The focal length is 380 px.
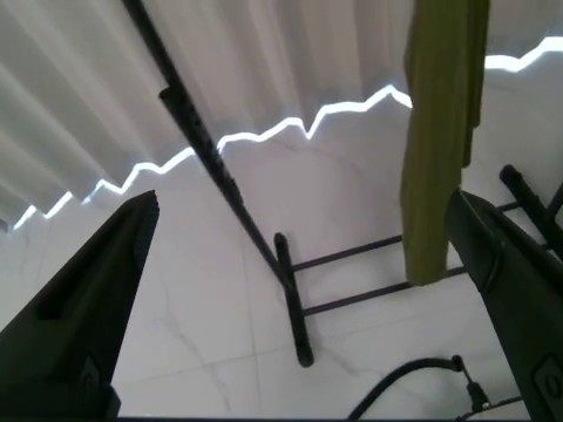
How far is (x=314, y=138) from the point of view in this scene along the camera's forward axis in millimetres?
1445

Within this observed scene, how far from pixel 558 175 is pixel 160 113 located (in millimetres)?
1312

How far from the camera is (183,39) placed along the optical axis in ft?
3.899

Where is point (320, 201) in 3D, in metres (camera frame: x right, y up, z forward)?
(0.130, 0.033, 1.288)

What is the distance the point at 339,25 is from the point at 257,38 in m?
0.266

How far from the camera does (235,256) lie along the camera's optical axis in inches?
49.04

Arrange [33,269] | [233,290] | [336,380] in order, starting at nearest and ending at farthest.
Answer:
[336,380]
[233,290]
[33,269]

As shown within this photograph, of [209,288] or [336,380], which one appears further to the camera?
[209,288]

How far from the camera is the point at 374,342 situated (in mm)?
1001

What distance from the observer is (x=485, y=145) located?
1.250m

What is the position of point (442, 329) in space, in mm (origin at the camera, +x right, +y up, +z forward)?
(410, -304, 978)

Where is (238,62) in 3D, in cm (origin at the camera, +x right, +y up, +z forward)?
(-14.6, 50.1, 127.8)

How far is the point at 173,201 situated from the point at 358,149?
2.337ft

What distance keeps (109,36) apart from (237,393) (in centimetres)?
110.1

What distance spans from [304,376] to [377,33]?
1097 millimetres

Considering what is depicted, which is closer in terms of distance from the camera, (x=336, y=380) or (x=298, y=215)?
(x=336, y=380)

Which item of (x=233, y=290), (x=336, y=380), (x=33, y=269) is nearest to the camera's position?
(x=336, y=380)

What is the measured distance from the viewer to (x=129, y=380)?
1.092m

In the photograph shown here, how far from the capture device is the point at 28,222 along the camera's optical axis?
1562 millimetres

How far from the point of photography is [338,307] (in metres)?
1.076

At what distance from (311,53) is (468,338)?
0.982m

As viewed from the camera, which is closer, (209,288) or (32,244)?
(209,288)

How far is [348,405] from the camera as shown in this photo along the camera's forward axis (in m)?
0.931
